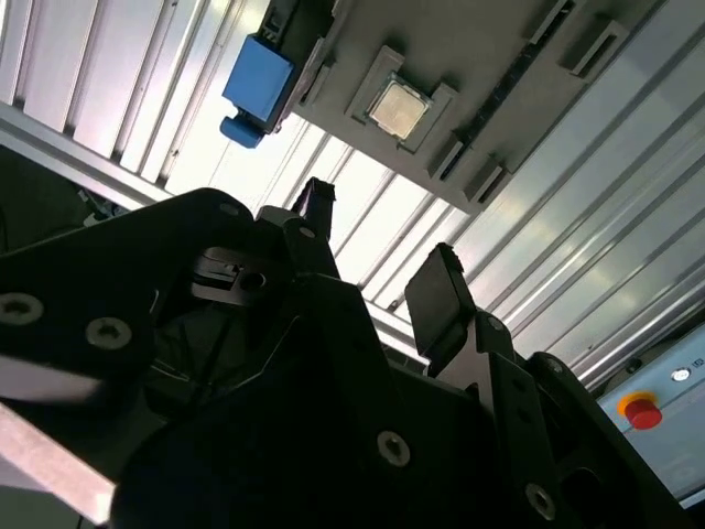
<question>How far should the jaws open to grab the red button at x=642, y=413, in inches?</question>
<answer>about 1.0 inches</answer>
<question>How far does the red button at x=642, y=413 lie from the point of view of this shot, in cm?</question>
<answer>about 40.5 centimeters</answer>
